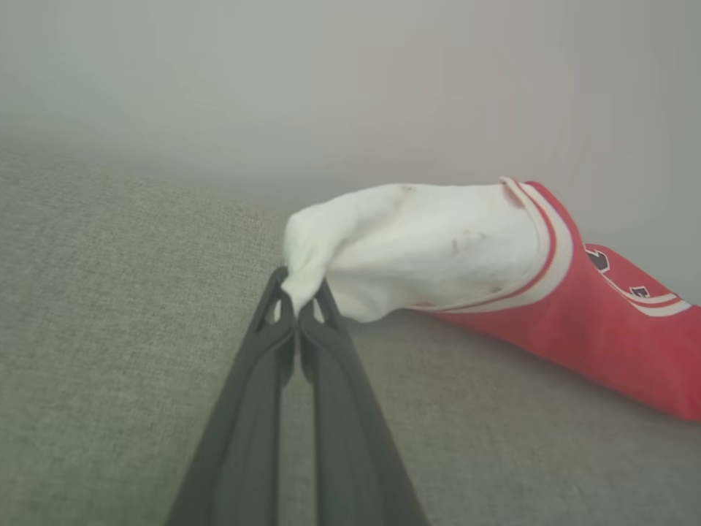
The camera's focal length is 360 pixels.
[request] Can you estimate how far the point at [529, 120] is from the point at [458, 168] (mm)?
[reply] 77 mm.
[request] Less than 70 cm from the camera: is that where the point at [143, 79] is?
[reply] Yes.
